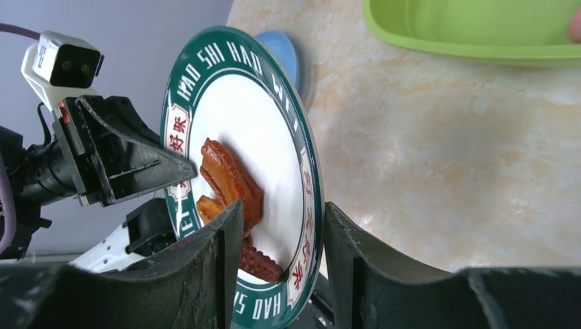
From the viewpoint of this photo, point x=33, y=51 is 0.257 m away.
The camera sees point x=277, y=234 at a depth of 0.177 m.
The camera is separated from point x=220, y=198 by 0.205 m.
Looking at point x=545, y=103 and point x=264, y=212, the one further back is point x=545, y=103.
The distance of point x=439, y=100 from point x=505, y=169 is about 0.092 m.
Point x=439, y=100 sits 0.304 m from the camera.
